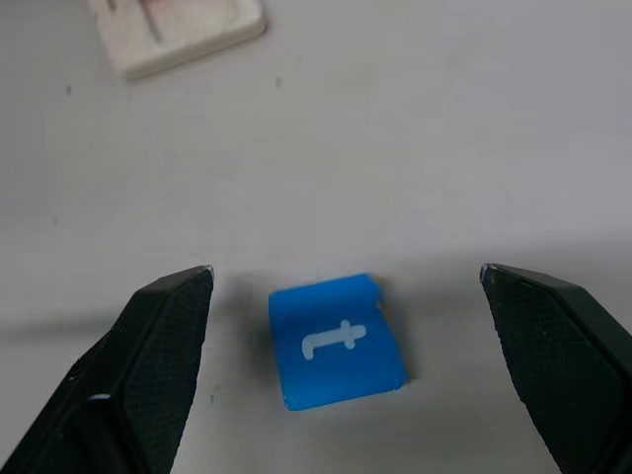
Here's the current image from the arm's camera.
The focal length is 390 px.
[request] Which one is deeper in the image, point <187, 308> or point <480, 265>?
[reply] point <480, 265>
[request] If I'm looking through this camera, how far away is point <341, 275>, in inches?
[reply] about 4.4 inches
[request] what depth is point <224, 410> at
Report lengths in inches.
[reply] about 3.8 inches
